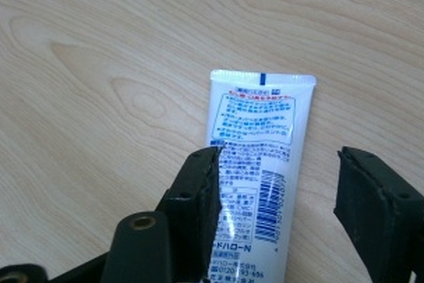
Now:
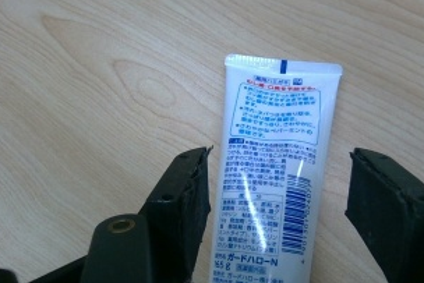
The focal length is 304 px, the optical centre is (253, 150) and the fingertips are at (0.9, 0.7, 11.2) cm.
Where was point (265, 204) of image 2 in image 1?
[241, 196]
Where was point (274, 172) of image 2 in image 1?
[249, 168]
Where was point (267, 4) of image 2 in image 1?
[249, 27]
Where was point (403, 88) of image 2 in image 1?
[373, 95]
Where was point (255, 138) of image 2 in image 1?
[234, 140]
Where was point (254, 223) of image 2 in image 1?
[230, 213]
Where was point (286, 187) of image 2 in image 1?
[260, 181]
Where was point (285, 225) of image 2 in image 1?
[259, 215]
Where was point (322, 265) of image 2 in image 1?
[301, 261]
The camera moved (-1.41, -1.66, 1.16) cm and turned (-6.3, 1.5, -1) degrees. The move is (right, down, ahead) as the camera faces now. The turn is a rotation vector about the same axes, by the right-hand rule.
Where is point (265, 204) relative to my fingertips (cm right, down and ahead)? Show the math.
Match in image 1: (241, 196)
Lens distortion: small
With the camera's turn undone = (241, 196) rotated by (6.3, -1.5, 1) degrees = (233, 162)
Parallax in y = 162 - 204 = -42 px
Pixels from centre = 162 - 150 = 12 px
Depth = (focal length * move down - pixels from centre * move ahead) / parallax = (304 * (-1.66) - 12 * 1.16) / (-42) = (-504.64 - 13.92) / (-42) = -518.56 / (-42) = 12.3 cm
Right of the camera = (x - centre x) * depth / focal length = (265 - 253) * 12.3 / 304 = 0.5 cm
Down from the camera = (y - centre y) * depth / focal length = (204 - 150) * 12.3 / 304 = 2.2 cm
Offset = (right, down, depth) - fingertips = (0.5, 2.2, 12.3) - (0.9, 0.7, 11.2) = (-0.4, 1.5, 1.1) cm
Is that point where the fingertips would close? no
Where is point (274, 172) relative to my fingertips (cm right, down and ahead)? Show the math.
Match in image 1: (249, 168)
Lens distortion: small
With the camera's turn undone = (249, 168) rotated by (6.3, -1.5, 1) degrees = (241, 134)
Parallax in y = 134 - 172 = -38 px
Pixels from centre = 134 - 150 = -16 px
Depth = (focal length * move down - pixels from centre * move ahead) / parallax = (304 * (-1.66) - (-16) * 1.16) / (-38) = (-504.64 - (-18.56)) / (-38) = -486.08 / (-38) = 12.8 cm
Right of the camera = (x - centre x) * depth / focal length = (274 - 253) * 12.8 / 304 = 0.9 cm
Down from the camera = (y - centre y) * depth / focal length = (172 - 150) * 12.8 / 304 = 0.9 cm
Offset = (right, down, depth) - fingertips = (0.9, 0.9, 12.8) - (0.9, 0.7, 11.2) = (0.0, 0.2, 1.6) cm
Is that point where the fingertips would close? maybe
